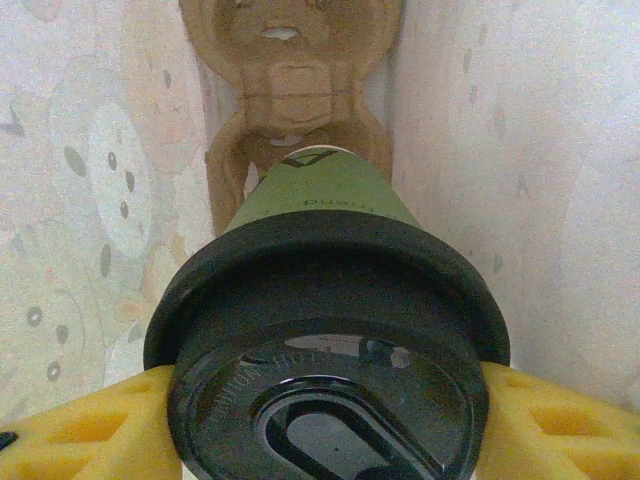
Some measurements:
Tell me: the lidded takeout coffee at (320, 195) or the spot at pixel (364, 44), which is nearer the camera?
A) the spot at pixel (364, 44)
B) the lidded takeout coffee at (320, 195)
B
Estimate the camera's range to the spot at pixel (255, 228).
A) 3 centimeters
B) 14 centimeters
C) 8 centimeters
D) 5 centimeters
C
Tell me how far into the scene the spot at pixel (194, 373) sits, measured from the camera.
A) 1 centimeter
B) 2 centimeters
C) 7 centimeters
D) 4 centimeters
C
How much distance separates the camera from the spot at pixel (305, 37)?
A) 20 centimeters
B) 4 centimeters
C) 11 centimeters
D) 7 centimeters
A
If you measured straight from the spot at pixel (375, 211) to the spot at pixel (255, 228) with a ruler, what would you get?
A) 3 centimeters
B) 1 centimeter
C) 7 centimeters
A
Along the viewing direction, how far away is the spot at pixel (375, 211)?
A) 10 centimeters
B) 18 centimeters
A
